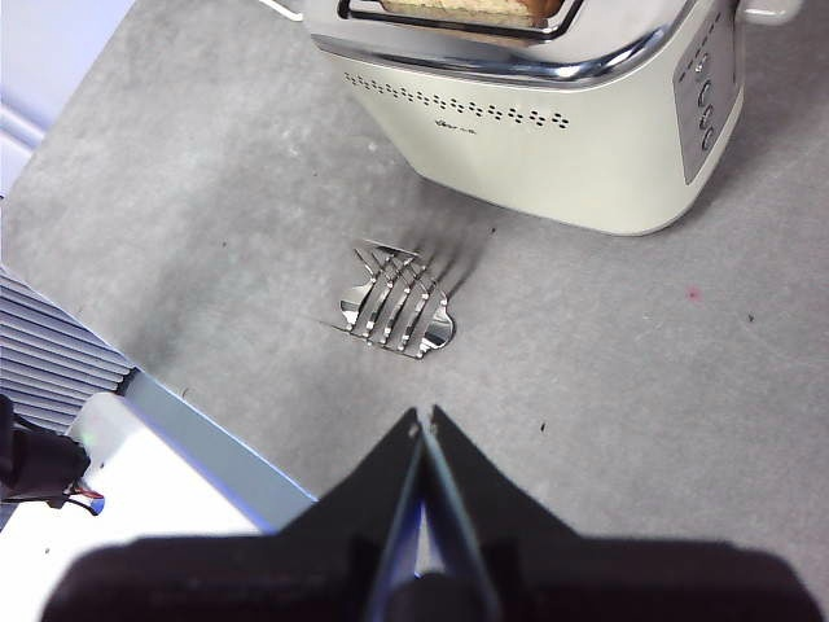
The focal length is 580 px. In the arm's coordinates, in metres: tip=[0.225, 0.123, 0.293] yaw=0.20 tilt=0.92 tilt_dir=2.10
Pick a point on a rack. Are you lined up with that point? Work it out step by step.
Rack: at (397, 305)
Going straight down, the gripper lands at: (602, 559)
Gap right in the picture ≈ -0.140 m
Gap up in the picture ≈ 0.198 m
Picture right, in the arm's axes = (cos(yaw), sin(yaw)) = (cos(0.20), sin(0.20)) = (0.980, 0.199)
Picture up, in the arm's axes = (-sin(yaw), cos(yaw)) = (-0.199, 0.980)
Move = gap right × picture right + gap up × picture up = -0.140 × (0.980, 0.199) + 0.198 × (-0.199, 0.980) = (-0.177, 0.166) m
New position = tip + move = (0.225, 0.123) + (-0.177, 0.166) = (0.048, 0.289) m
Distance to move = √((-0.177)² + 0.166²) = 0.243 m
Lined up (within 0.02 m)? 0.243 ≥ 0.02, so no
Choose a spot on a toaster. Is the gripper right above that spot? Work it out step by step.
Toaster: at (544, 117)
Going straight down, the gripper lands at: (602, 559)
Gap right in the picture ≈ 0.017 m, ignoring height (the point only appears left of the landing spot because of the viewpoint)
Gap up in the picture ≈ 0.203 m
Picture right, in the arm's axes = (cos(yaw), sin(yaw)) = (cos(0.20), sin(0.20)) = (0.980, 0.199)
Picture up, in the arm's axes = (-sin(yaw), cos(yaw)) = (-0.199, 0.980)
Move = gap right × picture right + gap up × picture up = 0.017 × (0.980, 0.199) + 0.203 × (-0.199, 0.980) = (-0.024, 0.202) m
New position = tip + move = (0.225, 0.123) + (-0.024, 0.202) = (0.201, 0.325) m
Distance to move = √((-0.024)² + 0.202²) = 0.203 m
Lined up (within 0.02 m)? 0.203 ≥ 0.02, so no
